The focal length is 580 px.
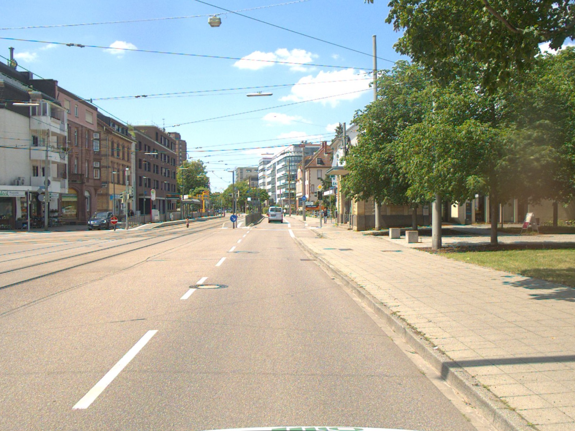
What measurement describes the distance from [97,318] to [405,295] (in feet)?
16.4

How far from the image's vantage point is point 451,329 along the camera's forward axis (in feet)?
22.9

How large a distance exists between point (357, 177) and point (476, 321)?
2528 centimetres

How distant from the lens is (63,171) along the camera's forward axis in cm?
6456

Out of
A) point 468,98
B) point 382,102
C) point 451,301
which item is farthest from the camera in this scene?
point 382,102

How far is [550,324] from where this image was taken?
22.7 feet

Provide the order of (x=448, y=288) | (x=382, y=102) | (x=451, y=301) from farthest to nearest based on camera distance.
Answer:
1. (x=382, y=102)
2. (x=448, y=288)
3. (x=451, y=301)

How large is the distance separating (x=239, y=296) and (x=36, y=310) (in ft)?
11.1

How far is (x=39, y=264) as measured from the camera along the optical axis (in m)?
18.0

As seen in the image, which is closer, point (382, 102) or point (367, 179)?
point (382, 102)

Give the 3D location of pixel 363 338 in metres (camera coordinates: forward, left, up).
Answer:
(7.11, -0.93, -1.44)

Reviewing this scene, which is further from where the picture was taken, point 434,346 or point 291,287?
point 291,287

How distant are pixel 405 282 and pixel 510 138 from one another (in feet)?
29.3

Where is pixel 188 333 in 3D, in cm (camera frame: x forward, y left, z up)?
(728, 125, -141)

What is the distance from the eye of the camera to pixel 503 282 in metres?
10.9

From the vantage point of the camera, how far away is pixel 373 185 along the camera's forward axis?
32642mm

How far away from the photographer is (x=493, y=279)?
11292 millimetres

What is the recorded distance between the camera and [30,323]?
8246mm

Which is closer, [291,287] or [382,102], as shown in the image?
[291,287]

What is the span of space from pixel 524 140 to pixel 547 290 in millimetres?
11111

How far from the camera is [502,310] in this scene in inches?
312

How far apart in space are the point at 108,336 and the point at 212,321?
1.55 metres

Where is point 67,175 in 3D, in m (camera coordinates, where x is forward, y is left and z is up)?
(60.56, 22.95, 3.99)
